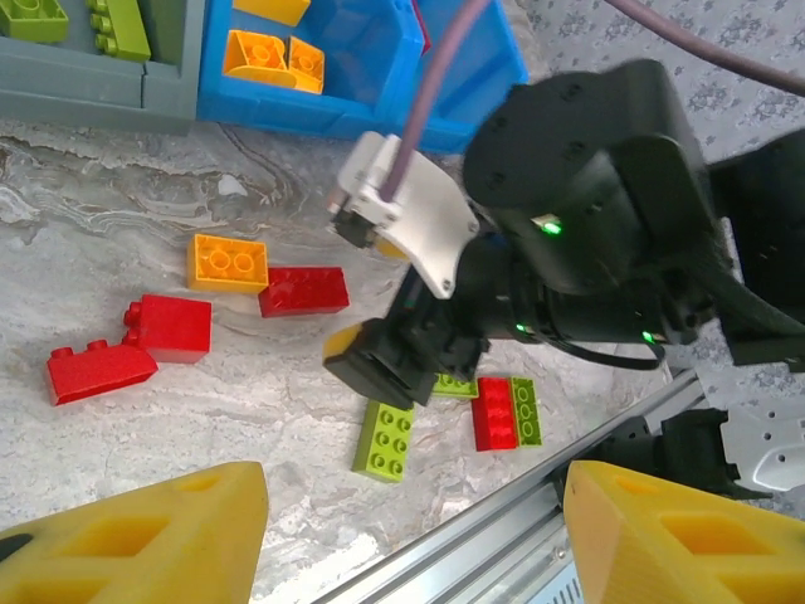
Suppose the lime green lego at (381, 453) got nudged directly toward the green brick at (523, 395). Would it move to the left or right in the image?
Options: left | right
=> right
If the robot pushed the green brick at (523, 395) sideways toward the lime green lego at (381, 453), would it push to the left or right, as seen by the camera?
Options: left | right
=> left
